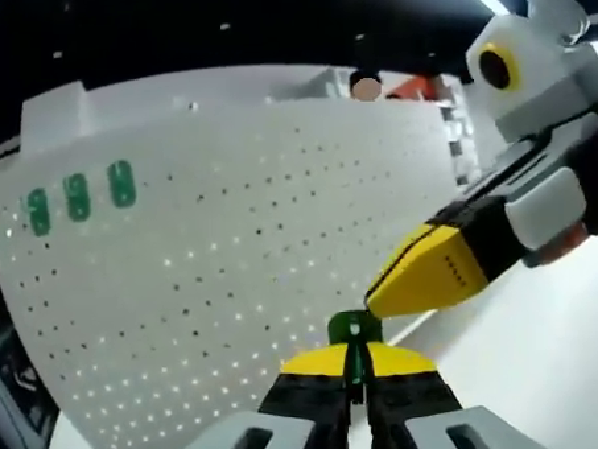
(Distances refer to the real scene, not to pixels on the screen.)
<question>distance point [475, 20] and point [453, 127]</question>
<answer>70.8 inches</answer>
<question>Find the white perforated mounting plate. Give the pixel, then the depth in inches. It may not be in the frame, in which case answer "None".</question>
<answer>[229, 274], 11.2 inches</answer>
